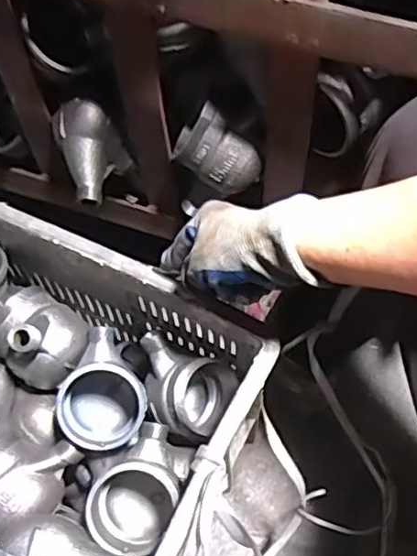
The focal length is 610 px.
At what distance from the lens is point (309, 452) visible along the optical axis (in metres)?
0.745

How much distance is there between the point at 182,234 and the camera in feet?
1.671

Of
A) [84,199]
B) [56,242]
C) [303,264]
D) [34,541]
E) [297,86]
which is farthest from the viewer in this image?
[84,199]

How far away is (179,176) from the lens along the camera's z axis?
0.668 m

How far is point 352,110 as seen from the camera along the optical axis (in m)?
0.521

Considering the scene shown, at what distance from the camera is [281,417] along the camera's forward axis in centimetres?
74.4

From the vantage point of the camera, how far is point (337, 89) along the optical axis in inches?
20.43

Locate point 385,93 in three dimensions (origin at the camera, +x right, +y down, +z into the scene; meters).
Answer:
(0.146, -0.148, 0.523)

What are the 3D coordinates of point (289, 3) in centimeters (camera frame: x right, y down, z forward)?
(5.7, -18.6, 45.6)

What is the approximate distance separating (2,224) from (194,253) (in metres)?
0.231

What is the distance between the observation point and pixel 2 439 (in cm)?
56.9

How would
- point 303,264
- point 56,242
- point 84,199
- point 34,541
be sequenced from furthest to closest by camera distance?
point 84,199 → point 56,242 → point 34,541 → point 303,264

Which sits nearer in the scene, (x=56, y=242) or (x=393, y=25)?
(x=393, y=25)

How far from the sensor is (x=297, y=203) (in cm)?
42.3

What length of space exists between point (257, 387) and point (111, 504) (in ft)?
0.619

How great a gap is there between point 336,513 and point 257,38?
546mm

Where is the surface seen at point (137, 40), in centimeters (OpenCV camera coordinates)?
(-5.8, -19.6, 56.2)

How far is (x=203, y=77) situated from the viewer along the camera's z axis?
666mm

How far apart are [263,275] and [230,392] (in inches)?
8.07

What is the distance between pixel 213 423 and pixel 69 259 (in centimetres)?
21.6

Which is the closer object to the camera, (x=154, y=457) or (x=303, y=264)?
(x=303, y=264)

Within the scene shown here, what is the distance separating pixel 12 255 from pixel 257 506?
1.315ft

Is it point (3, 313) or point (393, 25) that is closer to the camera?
point (393, 25)
